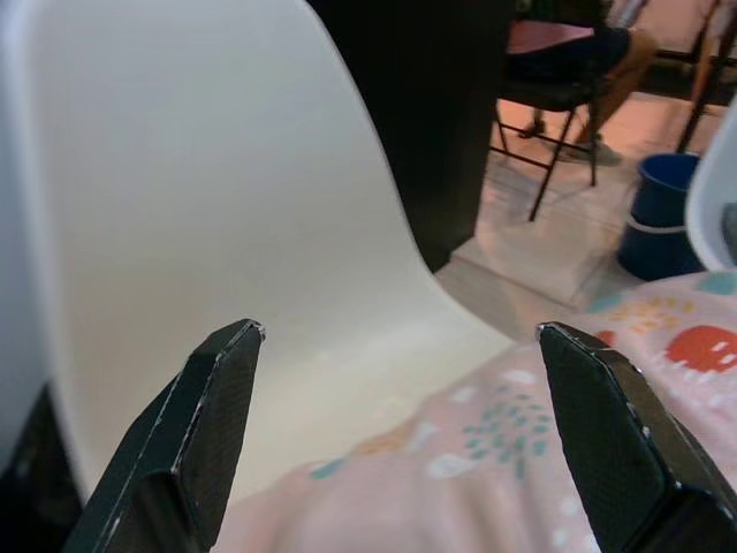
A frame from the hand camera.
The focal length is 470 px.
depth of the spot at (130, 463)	0.067 m
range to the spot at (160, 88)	0.318 m
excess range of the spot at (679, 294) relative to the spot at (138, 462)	0.204 m
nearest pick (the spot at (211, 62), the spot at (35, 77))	the spot at (35, 77)
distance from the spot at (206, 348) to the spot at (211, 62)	0.316 m
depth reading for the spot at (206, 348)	0.090 m
